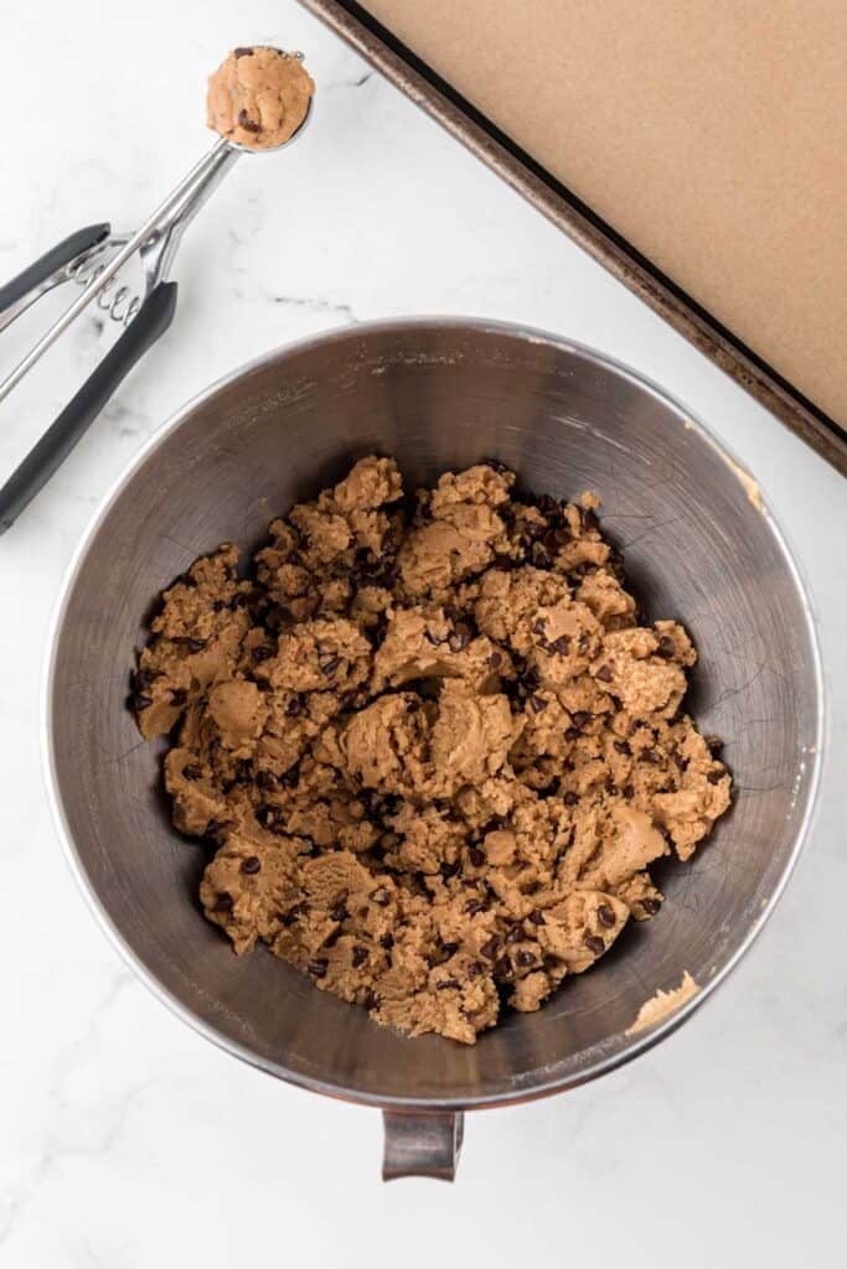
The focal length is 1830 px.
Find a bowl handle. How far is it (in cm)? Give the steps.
Pixel: (422, 1144)
Endpoints: (383, 1154), (463, 1133)
Apparent span = √((463 − 383)² + (1154 − 1133)²) = 83 px
Real span ≈ 2.3 cm
Depth = focal length × real span ÷ apparent span = 1830 × 2.3 ÷ 83 = 50.7 cm
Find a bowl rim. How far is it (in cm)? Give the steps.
Pixel: (52, 651)
Endpoints: (408, 1108), (453, 315)
Apparent span = √((453 − 408)² + (1108 − 315)²) = 794 px
Real span ≈ 22.6 cm
Depth = focal length × real span ÷ apparent span = 1830 × 22.6 ÷ 794 = 52.1 cm
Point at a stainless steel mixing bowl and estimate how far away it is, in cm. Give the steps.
Pixel: (433, 434)
Endpoints: (319, 1088), (541, 338)
Apparent span = √((541 − 319)² + (1088 − 338)²) = 782 px
Real span ≈ 23.6 cm
Depth = focal length × real span ÷ apparent span = 1830 × 23.6 ÷ 782 = 55.2 cm
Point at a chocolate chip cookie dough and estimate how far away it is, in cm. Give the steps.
Pixel: (427, 741)
Endpoints: (203, 559), (645, 918)
Apparent span = √((645 − 203)² + (918 − 559)²) = 569 px
Real span ≈ 17.9 cm
Depth = focal length × real span ÷ apparent span = 1830 × 17.9 ÷ 569 = 57.6 cm
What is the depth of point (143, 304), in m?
0.616
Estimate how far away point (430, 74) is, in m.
0.604
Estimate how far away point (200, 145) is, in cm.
63.3
